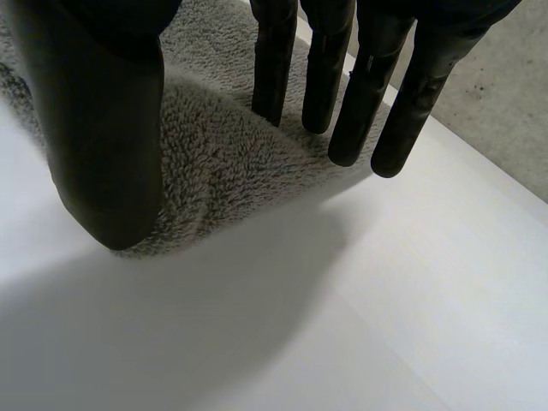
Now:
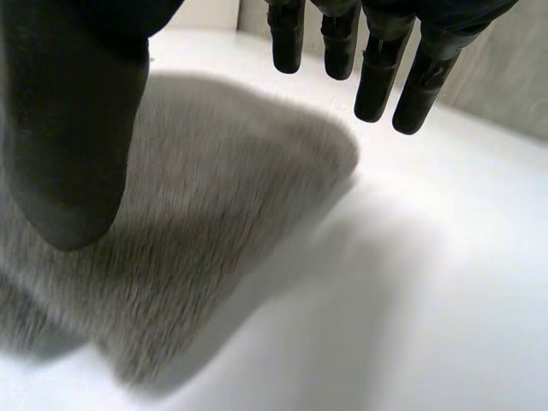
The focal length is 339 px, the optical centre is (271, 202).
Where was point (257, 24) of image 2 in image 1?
out of view
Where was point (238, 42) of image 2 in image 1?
out of view
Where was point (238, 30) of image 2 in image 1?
out of view
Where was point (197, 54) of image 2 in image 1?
out of view
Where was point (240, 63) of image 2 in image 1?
out of view
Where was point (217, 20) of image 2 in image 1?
out of view
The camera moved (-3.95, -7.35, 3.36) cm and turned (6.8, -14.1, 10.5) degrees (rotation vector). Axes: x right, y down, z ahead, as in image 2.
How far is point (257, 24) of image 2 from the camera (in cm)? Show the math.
Match in image 1: out of view, so can't triangulate
Estimated depth ≈ 83.1 cm
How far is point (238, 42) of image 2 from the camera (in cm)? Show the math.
Match in image 1: out of view, so can't triangulate
Estimated depth ≈ 76.2 cm
